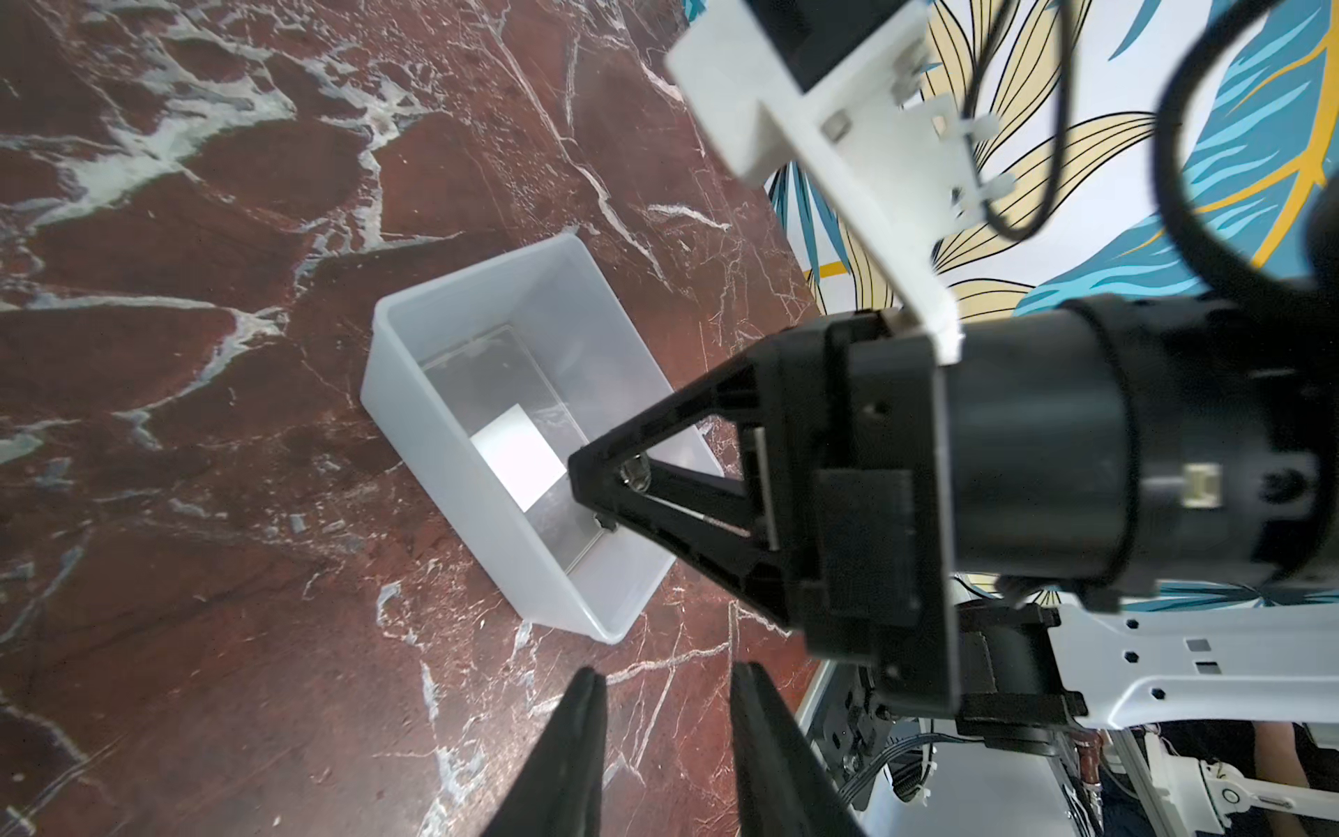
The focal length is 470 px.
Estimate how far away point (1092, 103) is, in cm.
44.5
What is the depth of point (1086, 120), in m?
0.451
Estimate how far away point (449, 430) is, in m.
0.163
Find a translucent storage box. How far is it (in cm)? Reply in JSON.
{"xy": [509, 361], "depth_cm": 26.5}
